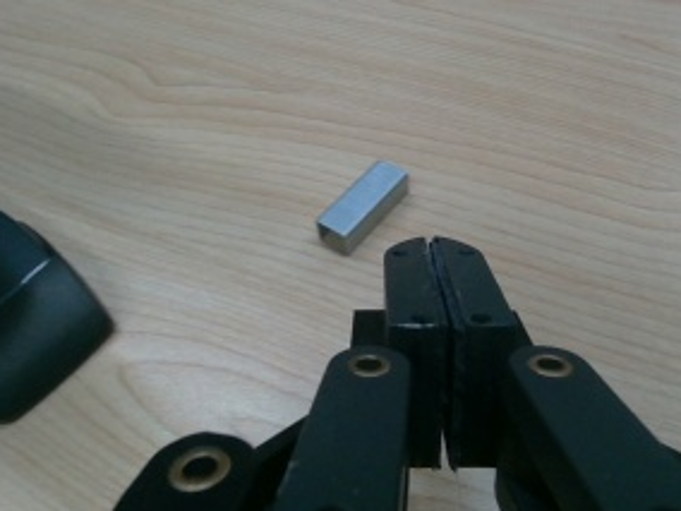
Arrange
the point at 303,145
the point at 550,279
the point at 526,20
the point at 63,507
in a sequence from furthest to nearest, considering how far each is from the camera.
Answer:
1. the point at 526,20
2. the point at 303,145
3. the point at 550,279
4. the point at 63,507

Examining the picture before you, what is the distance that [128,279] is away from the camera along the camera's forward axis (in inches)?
6.86

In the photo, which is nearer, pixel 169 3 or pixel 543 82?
pixel 543 82

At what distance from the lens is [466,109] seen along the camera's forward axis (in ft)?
0.684

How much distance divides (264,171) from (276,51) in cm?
8.2

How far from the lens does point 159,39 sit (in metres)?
0.266

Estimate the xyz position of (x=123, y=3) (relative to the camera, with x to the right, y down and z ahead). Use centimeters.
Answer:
(-11.9, -13.9, 29.4)

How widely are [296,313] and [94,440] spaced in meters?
0.062

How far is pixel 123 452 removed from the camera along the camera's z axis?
0.457ft

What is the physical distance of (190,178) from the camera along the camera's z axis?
20.1 centimetres

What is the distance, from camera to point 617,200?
0.170m

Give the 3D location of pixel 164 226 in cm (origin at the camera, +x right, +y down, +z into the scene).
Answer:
(-6.1, -1.0, 18.7)

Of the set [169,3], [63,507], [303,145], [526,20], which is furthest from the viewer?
[169,3]

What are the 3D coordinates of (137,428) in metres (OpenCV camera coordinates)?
(-0.053, 0.046, 0.143)

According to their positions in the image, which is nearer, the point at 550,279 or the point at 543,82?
the point at 550,279

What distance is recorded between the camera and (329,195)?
18.7 centimetres

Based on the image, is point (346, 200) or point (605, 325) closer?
point (605, 325)

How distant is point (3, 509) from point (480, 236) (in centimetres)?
14.9

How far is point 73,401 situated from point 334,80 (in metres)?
0.159

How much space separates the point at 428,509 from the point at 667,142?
0.158m

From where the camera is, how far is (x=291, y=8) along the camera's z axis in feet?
0.894

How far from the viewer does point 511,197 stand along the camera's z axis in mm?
176

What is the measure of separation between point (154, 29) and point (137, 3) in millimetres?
33
